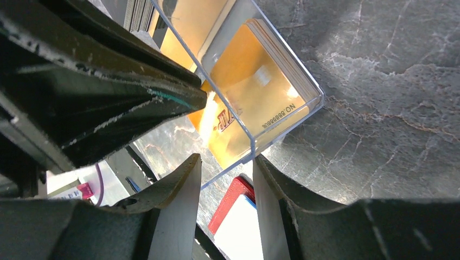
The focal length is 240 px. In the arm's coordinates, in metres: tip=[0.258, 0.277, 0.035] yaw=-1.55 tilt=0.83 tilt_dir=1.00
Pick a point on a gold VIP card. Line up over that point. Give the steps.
Gold VIP card: pixel (259, 81)
Spot straight below the gripper: (239, 150)
Error right in the picture ≈ 0.012 m
Error up in the picture ≈ 0.049 m
Picture right, in the arm's axes = (cos(yaw), sin(yaw)) = (cos(-1.55), sin(-1.55)) = (0.021, -1.000)
Picture up, in the arm's axes = (-sin(yaw), cos(yaw)) = (1.000, 0.021)
Move = error right × picture right + error up × picture up = 0.012 × (0.021, -1.000) + 0.049 × (1.000, 0.021) = (0.049, -0.011) m
New position = tip + move = (0.258, 0.277) + (0.049, -0.011) = (0.307, 0.266) m
Length of the move = √(0.049² + (-0.011)²) = 0.050 m
Lined up before the move (within 0.02 m)? 0.050 ≥ 0.02, so no
